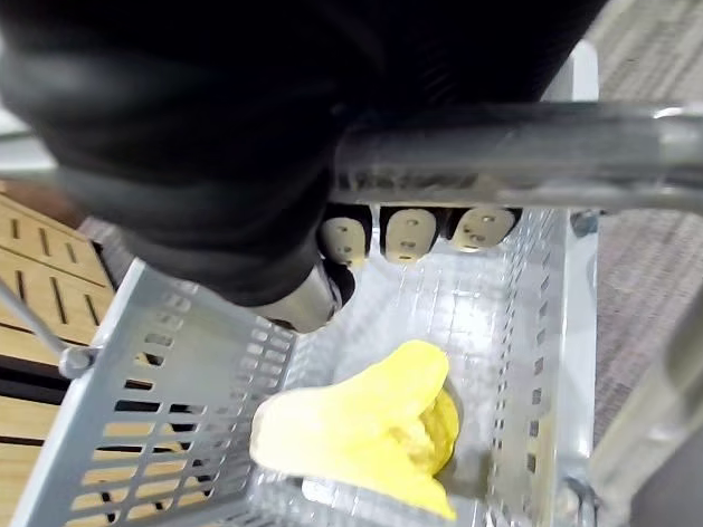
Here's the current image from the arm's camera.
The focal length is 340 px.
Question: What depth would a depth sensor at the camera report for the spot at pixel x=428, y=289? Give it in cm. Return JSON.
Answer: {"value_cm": 37.2}

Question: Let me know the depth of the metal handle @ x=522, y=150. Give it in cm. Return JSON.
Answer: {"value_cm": 5.5}

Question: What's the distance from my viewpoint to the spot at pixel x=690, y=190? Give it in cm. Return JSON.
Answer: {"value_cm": 5.0}

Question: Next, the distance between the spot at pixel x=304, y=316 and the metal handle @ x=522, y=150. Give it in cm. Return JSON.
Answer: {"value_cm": 6.9}

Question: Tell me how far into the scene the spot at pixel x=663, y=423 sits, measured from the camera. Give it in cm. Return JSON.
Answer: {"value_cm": 7.7}

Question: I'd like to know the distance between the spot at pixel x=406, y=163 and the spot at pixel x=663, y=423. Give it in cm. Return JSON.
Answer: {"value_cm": 8.5}

